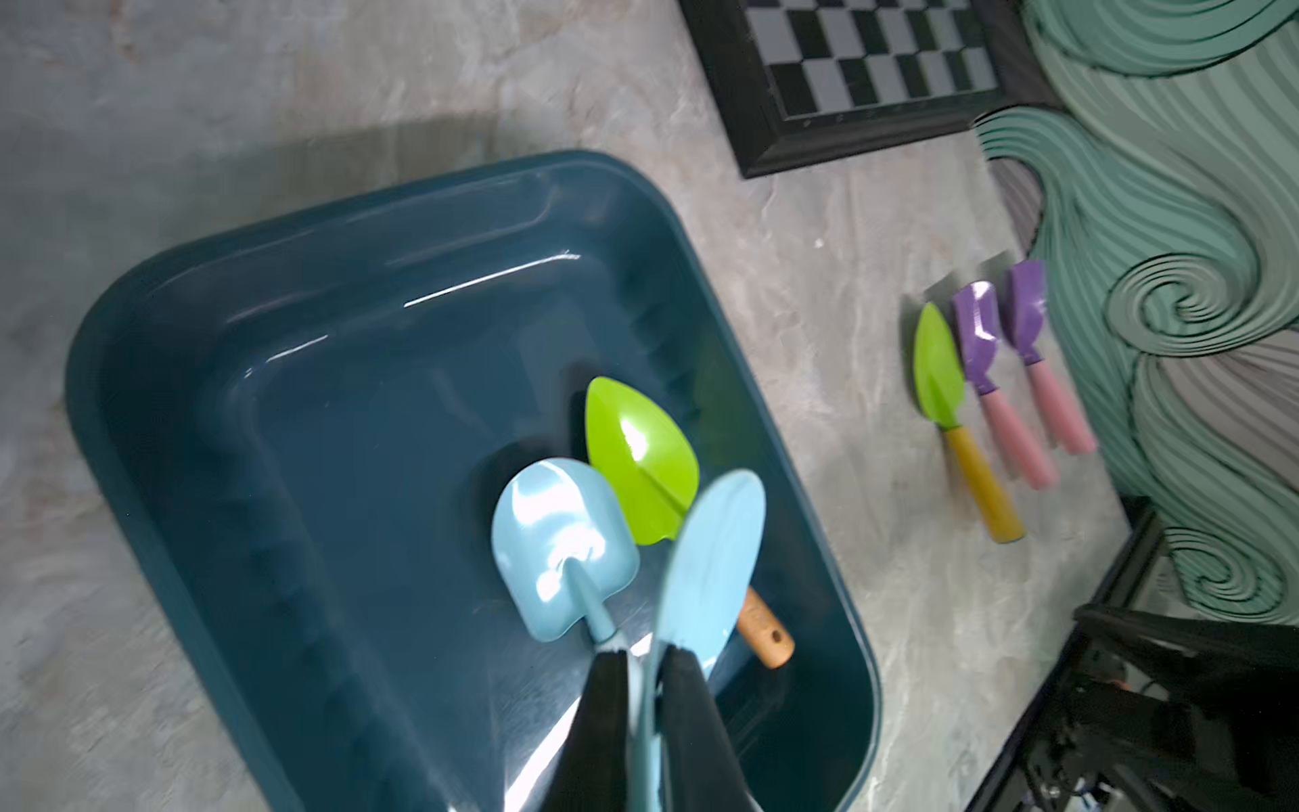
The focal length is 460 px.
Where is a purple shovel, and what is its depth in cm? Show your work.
Pixel: (976, 300)
Opposite edges: (964, 287), (1035, 489)
Size in pixels = √((1035 - 964)² + (489 - 287)²) = 214 px
Real size ≈ 19.8 cm
Depth = focal length · real size / size in pixels = 460 · 19.8 / 214 = 42.6 cm
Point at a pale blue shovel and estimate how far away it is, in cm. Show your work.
Pixel: (565, 553)
Opposite edges: (504, 579), (629, 529)
Size in pixels = √((629 - 504)² + (579 - 529)²) = 135 px
Real size ≈ 7.1 cm
Depth = focal length · real size / size in pixels = 460 · 7.1 / 135 = 24.2 cm
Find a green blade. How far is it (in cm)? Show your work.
Pixel: (940, 379)
Opposite edges: (928, 303), (946, 429)
Size in pixels = √((946 - 928)² + (429 - 303)²) = 127 px
Real size ≈ 11.0 cm
Depth = focal length · real size / size in pixels = 460 · 11.0 / 127 = 39.8 cm
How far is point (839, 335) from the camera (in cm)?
38.4
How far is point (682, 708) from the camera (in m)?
0.075
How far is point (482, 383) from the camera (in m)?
0.254
